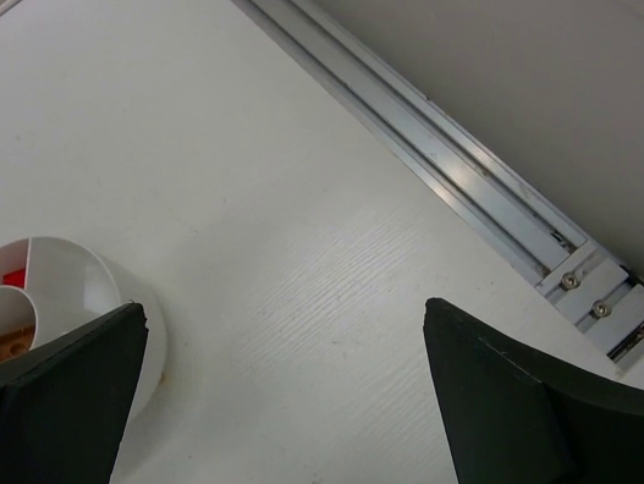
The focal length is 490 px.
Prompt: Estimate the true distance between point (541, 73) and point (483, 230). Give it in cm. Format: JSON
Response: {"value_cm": 12.6}

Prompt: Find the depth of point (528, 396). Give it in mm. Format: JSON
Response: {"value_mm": 81}

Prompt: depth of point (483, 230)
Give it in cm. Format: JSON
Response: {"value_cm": 40.6}

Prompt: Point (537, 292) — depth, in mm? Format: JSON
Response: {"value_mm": 374}

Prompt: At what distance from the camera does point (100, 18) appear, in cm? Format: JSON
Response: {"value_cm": 52.4}

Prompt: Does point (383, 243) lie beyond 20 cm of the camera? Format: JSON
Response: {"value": true}

